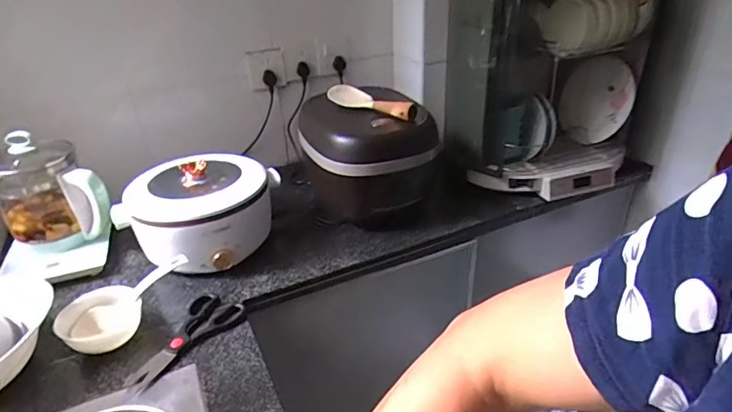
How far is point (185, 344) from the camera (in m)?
0.735
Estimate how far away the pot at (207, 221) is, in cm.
93.5
